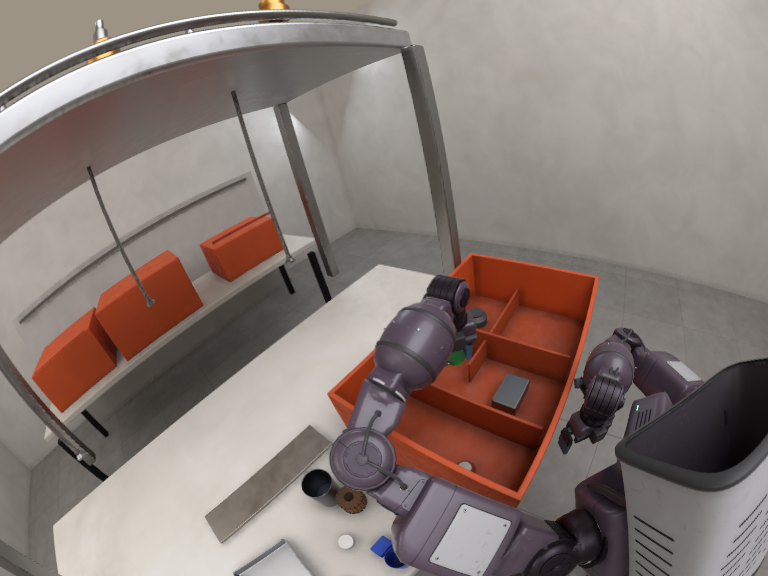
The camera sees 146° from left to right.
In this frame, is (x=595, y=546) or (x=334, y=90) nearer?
(x=595, y=546)

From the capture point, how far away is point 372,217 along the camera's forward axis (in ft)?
15.012

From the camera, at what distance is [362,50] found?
2.314 ft

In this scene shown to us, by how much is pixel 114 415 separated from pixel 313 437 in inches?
124.01

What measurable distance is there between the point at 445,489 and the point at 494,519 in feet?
0.305

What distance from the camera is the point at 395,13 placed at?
2400 mm

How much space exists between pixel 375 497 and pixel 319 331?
1054 millimetres

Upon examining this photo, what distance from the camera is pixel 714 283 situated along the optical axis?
1687mm

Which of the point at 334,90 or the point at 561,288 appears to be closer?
the point at 561,288

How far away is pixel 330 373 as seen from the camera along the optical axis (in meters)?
1.123

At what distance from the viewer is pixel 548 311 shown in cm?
108.9

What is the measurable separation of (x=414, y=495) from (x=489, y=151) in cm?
320.4

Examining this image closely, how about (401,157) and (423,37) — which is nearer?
(423,37)

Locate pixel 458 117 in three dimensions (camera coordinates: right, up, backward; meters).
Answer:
(0.803, 1.837, -2.816)

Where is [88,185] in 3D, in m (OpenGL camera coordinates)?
(-3.079, 1.068, -1.913)

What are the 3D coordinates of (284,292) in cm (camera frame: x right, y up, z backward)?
(-122.6, -5.5, -356.9)

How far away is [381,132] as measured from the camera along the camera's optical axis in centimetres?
356.4

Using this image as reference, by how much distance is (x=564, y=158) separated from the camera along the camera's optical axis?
2337 millimetres

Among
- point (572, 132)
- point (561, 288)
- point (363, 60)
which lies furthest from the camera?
point (572, 132)

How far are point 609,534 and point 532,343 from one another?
30.39 inches

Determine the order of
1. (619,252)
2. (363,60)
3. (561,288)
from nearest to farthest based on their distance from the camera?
(363,60) < (561,288) < (619,252)

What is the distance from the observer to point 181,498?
2.271ft

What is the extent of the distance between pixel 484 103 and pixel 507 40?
2.406 ft
